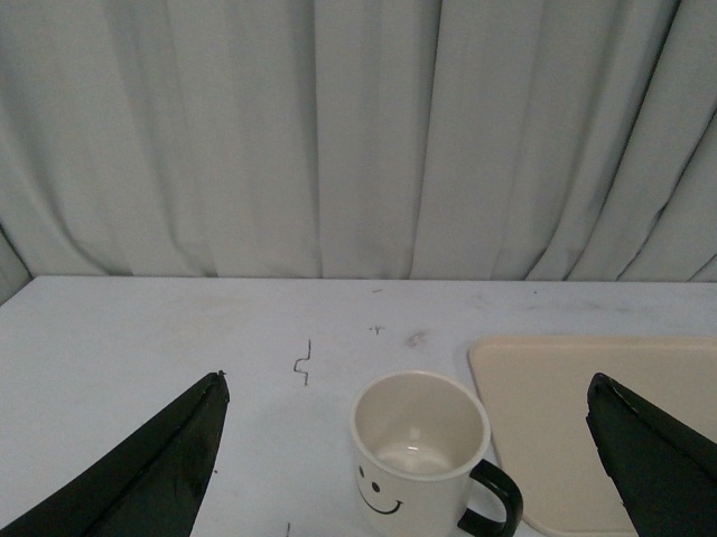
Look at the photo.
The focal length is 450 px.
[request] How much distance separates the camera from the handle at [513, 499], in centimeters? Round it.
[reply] ~27 cm
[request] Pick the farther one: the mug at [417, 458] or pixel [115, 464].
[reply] the mug at [417, 458]
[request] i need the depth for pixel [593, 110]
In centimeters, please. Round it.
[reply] ~47 cm
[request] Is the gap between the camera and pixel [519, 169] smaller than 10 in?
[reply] nope
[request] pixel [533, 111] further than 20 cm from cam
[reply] yep
